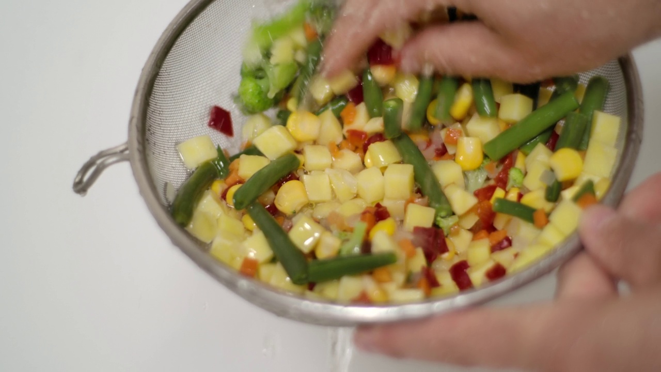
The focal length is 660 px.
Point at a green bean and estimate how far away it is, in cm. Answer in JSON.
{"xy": [531, 126], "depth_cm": 25.7}
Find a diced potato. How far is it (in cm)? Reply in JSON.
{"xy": [275, 142], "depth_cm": 27.3}
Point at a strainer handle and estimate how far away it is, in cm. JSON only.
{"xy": [98, 167], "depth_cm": 24.6}
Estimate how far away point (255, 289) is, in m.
0.221
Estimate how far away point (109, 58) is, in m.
0.337
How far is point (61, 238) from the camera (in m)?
0.297
